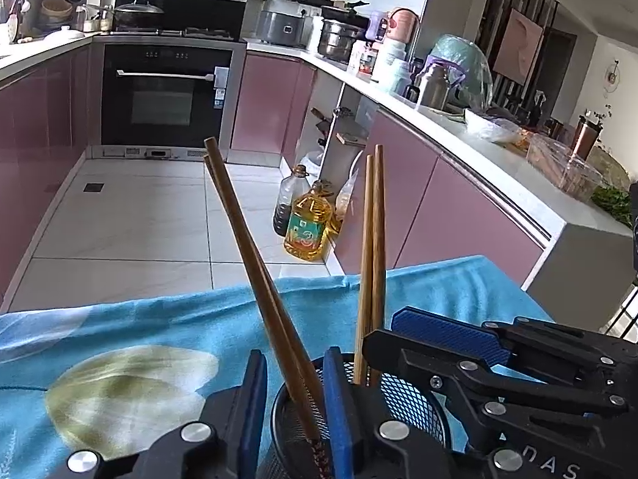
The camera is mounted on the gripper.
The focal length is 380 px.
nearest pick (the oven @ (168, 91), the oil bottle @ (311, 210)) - The oil bottle
